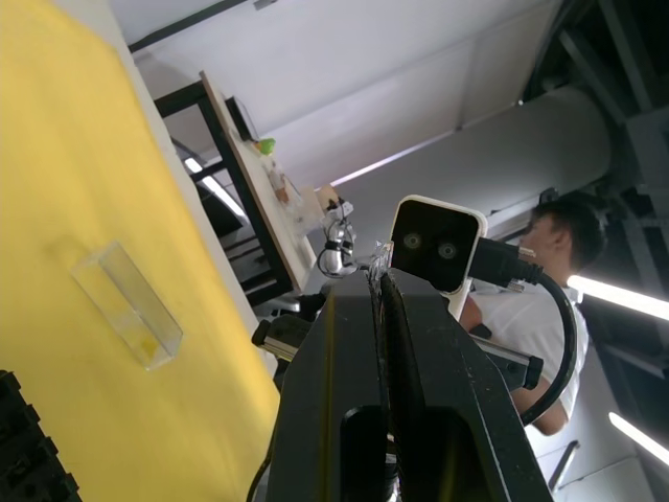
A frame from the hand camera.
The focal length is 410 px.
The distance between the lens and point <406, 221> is 208 millimeters.
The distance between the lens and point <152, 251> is 393 millimeters.
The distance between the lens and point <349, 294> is 79 millimeters.
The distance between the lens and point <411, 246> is 209 millimeters.
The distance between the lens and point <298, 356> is 67 millimeters.
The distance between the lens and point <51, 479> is 151 millimeters.
